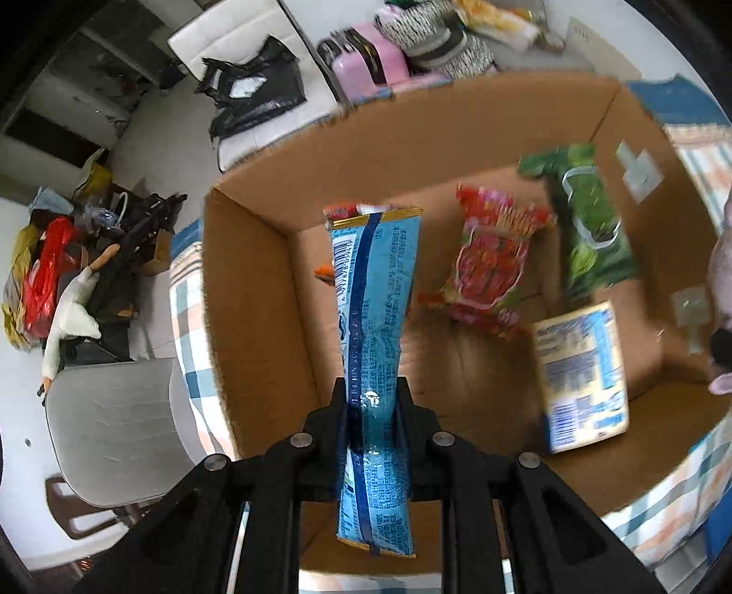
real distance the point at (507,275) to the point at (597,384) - 9.9 cm
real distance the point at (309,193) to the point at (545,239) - 19.4 cm
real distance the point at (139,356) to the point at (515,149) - 199.3 cm
